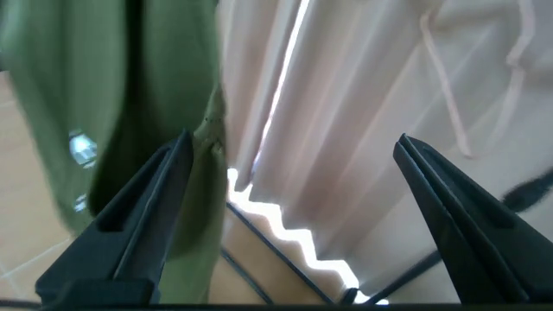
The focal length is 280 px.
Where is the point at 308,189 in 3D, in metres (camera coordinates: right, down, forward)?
(0.119, 0.123, 1.014)

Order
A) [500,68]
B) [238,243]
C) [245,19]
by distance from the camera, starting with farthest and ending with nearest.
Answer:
[238,243] → [245,19] → [500,68]

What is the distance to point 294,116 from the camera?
86.0 centimetres

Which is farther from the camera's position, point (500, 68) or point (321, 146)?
point (321, 146)

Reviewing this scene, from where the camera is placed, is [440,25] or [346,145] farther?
[346,145]

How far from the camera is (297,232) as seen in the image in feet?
3.713

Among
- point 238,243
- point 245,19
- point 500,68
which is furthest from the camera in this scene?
point 238,243

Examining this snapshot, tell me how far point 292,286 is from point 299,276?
53mm

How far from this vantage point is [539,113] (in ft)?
1.740

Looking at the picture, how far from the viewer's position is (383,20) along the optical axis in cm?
58.4

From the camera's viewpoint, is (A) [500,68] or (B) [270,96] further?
(B) [270,96]

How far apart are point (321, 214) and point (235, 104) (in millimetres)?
515

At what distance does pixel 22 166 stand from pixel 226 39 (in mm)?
984

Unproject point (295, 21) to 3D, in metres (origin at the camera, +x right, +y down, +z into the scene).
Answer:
(0.050, -0.325, 0.690)

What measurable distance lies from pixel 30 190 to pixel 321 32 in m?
1.176

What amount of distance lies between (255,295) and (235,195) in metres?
0.398

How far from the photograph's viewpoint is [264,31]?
0.763 metres

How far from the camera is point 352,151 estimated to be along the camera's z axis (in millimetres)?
822

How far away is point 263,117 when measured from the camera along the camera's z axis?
943 millimetres

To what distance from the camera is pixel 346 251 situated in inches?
43.04

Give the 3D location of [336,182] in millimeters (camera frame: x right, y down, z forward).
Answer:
(201, 91, 937)

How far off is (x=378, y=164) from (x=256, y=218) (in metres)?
0.544

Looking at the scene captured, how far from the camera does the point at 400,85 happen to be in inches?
25.61
